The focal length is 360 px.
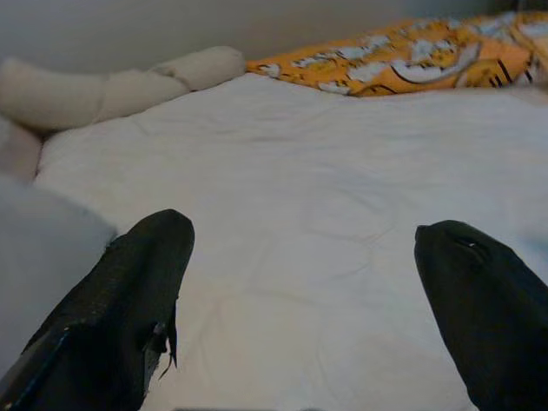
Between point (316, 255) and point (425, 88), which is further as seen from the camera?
point (425, 88)

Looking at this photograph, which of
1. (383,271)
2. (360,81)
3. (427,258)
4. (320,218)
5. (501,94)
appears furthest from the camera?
(360,81)

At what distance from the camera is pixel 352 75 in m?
0.964

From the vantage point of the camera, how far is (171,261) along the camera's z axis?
0.086 m

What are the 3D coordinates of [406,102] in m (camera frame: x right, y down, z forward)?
(0.292, -0.225, 0.776)

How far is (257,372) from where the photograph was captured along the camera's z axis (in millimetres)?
304

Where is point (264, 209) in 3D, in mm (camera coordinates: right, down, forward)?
(-14, 6, 516)

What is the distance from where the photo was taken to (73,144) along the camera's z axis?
0.917 m

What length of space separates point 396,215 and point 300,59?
36.64 inches

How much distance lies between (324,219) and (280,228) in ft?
0.194

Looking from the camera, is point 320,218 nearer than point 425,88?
Yes

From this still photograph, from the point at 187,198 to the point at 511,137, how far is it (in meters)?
0.539

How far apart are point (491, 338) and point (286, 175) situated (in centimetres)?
52.8

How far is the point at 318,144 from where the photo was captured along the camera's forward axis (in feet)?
2.212

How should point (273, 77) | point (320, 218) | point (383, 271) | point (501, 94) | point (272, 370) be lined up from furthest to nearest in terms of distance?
point (273, 77) → point (501, 94) → point (320, 218) → point (383, 271) → point (272, 370)

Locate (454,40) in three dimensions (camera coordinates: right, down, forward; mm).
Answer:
(559, -510, 1087)

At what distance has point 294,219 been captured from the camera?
1.582ft

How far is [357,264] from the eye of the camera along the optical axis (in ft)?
1.287

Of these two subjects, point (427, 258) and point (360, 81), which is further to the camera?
point (360, 81)

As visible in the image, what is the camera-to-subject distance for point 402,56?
3.465 feet

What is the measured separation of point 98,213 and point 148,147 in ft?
0.895

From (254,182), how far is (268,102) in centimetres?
41.0

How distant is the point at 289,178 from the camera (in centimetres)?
58.1
